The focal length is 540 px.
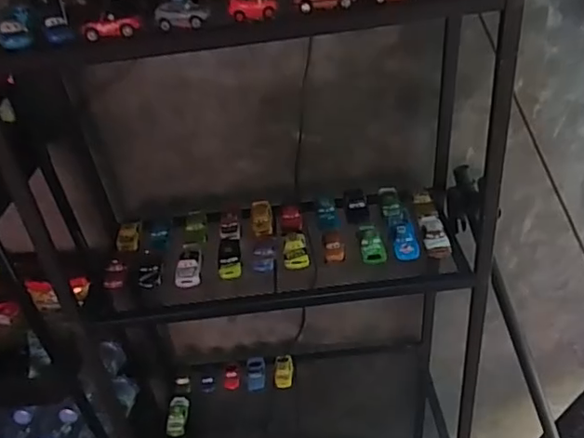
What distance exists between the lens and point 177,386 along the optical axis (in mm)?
1103

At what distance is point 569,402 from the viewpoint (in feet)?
4.093

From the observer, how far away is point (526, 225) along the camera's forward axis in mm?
1017

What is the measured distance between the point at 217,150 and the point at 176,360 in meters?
0.492

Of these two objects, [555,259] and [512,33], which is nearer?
[512,33]

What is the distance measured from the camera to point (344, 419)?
1.324 meters

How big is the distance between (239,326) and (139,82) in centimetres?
54.3

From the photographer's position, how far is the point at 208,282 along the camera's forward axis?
1033mm

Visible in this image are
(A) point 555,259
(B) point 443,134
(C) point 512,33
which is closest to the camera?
(C) point 512,33

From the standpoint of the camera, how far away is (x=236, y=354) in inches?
46.95

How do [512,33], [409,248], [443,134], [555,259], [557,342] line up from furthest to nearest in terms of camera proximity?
1. [557,342]
2. [555,259]
3. [443,134]
4. [409,248]
5. [512,33]

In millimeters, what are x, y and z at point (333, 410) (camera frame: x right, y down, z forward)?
(105, 484, 1302)

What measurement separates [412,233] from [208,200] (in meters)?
0.404

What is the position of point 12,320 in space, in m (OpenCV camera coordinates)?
(-0.474, 0.175, 0.909)

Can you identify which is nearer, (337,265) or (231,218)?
(231,218)

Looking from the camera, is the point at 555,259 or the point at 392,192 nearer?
the point at 392,192

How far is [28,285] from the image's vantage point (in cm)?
94.6

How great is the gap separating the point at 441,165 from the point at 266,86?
316 mm

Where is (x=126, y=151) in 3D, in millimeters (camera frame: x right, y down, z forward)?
(-282, -111, 948)

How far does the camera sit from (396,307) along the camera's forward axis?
110.5cm

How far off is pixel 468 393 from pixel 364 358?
41.3 cm

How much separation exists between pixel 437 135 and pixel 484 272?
10.48 inches

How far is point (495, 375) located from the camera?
1.245 meters
